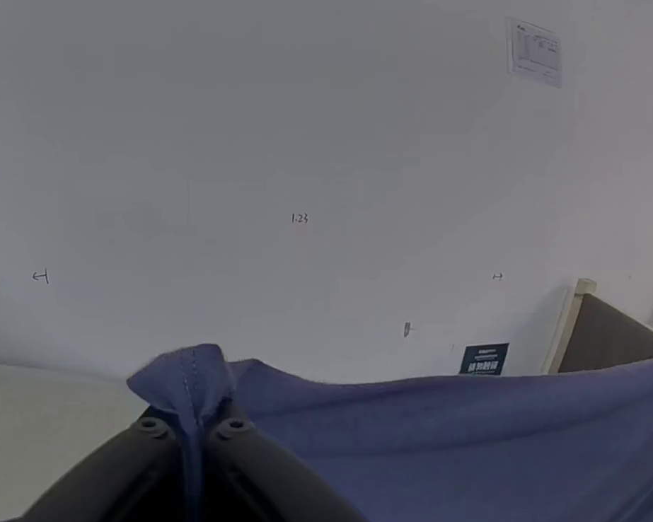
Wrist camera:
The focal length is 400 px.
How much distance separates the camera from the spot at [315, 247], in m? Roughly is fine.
0.98 metres
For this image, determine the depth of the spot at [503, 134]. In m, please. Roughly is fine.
1.03 metres
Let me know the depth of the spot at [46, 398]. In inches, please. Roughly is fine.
30 inches
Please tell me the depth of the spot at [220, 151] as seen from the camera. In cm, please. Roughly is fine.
86 centimetres
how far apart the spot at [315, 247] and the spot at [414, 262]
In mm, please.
274 millimetres
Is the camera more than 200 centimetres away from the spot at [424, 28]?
nope
